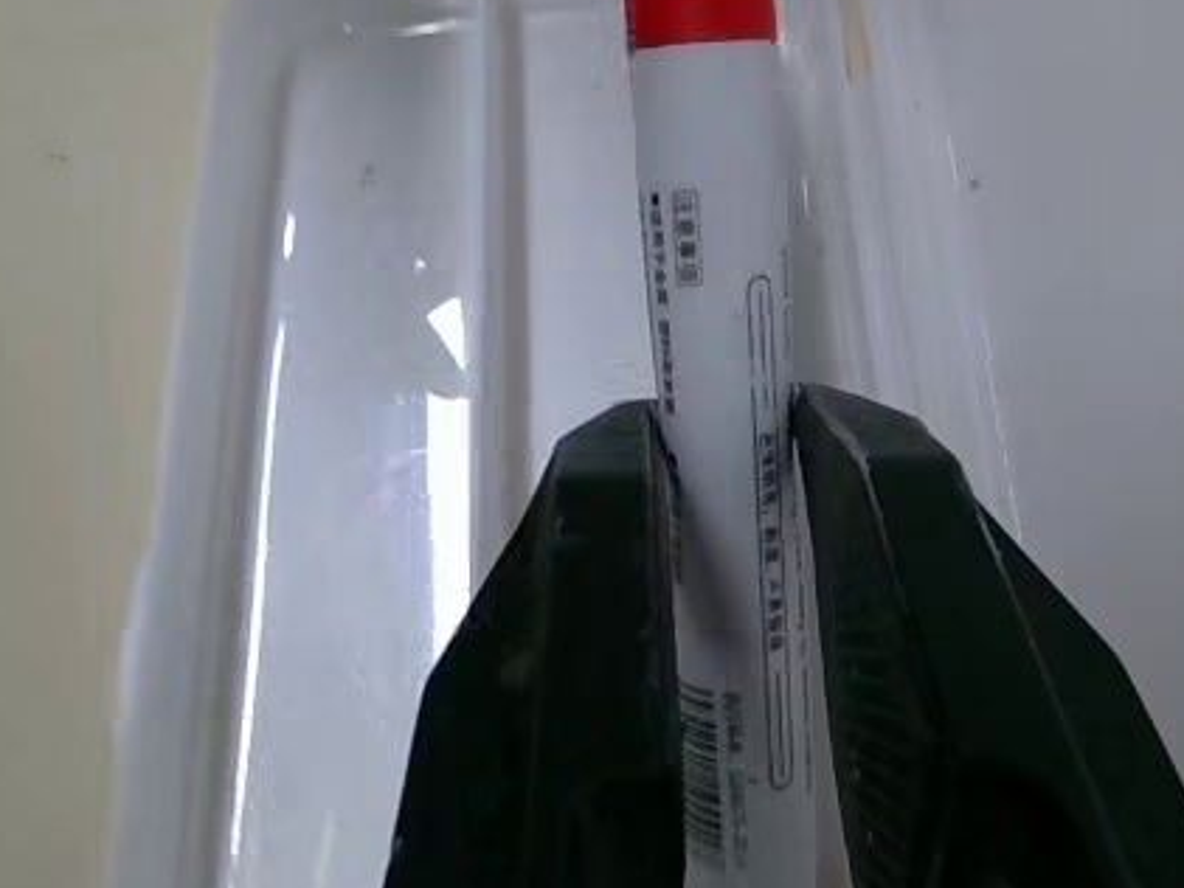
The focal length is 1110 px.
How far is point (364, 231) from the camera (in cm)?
17.6
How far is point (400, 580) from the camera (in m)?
0.153
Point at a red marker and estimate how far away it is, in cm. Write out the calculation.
Position in the image: (712, 341)
Edge pixels: (651, 324), (791, 316)
Span in pixels = √((791 - 651)² + (324 - 316)²) = 140 px
Physical span ≈ 1.2 cm
Distance = focal length × physical span / span in pixels = 1110 × 1.2 / 140 = 9.5 cm
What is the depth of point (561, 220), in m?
0.175
